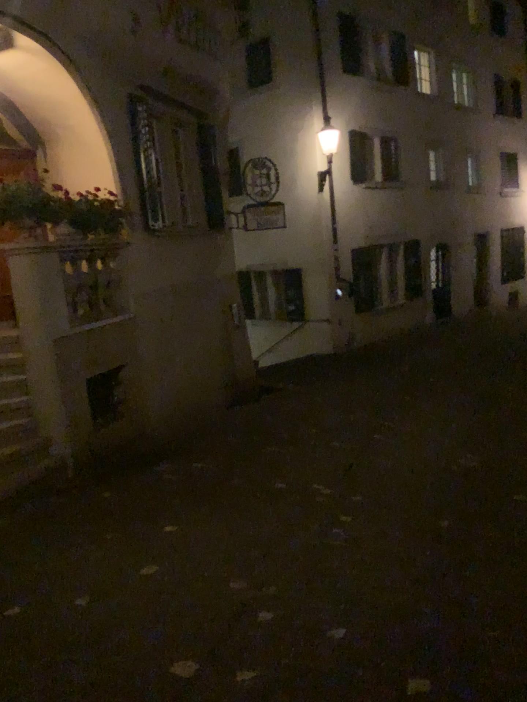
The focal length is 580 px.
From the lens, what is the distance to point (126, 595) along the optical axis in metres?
3.34

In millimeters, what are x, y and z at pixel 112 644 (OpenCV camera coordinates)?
(-737, 1484, 2857)

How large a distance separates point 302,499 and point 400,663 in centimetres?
230

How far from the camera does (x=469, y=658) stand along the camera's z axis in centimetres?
260

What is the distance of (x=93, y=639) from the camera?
2.91 meters

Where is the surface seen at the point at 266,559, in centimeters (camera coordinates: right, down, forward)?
(3, 141, 377)

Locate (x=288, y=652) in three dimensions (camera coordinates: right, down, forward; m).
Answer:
(0.12, 1.46, 2.73)

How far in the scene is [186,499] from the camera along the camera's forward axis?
4.92 m

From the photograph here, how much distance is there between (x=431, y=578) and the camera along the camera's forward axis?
11.0ft

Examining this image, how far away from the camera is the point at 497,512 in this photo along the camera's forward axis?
426 centimetres

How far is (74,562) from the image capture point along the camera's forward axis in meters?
3.76

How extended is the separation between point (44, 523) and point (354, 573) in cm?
238

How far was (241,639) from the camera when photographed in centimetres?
287

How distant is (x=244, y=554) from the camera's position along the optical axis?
152 inches
